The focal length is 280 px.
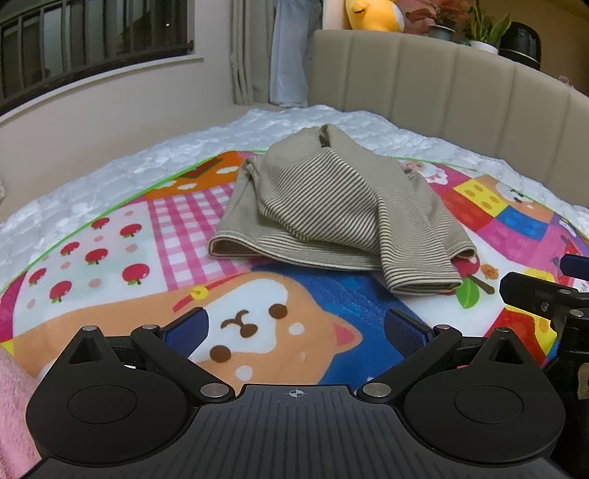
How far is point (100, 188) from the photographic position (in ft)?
1.35

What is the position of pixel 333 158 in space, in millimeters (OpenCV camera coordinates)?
(38, -85, 263)

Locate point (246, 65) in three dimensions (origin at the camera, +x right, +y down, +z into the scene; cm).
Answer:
(-28.9, -105.7, 136.8)

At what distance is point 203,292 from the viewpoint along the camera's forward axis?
23.4 cm

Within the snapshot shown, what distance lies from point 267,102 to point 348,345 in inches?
66.26

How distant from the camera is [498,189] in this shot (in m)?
0.43

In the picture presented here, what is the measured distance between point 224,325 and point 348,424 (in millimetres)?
176

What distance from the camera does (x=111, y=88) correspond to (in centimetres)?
97.6

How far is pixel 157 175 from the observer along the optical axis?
43.4 centimetres

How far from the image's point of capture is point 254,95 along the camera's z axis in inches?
60.72

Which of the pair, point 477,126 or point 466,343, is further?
point 477,126

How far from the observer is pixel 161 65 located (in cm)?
110.9

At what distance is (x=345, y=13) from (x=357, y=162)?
970 mm

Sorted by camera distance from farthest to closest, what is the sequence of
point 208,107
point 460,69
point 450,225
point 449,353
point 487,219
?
point 208,107 > point 460,69 > point 487,219 > point 450,225 > point 449,353

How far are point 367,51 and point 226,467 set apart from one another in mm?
984

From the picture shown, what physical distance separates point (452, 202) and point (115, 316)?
0.46m

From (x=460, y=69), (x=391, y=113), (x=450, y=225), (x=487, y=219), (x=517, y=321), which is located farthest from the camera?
(x=391, y=113)

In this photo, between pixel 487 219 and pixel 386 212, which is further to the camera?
pixel 487 219

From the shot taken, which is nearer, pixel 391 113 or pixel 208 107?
pixel 391 113

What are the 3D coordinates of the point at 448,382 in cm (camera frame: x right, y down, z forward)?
(3.8, 3.5, 5.5)

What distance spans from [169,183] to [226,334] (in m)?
0.30

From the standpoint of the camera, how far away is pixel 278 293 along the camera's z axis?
0.24 m

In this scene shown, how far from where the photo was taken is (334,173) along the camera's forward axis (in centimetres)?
26.0
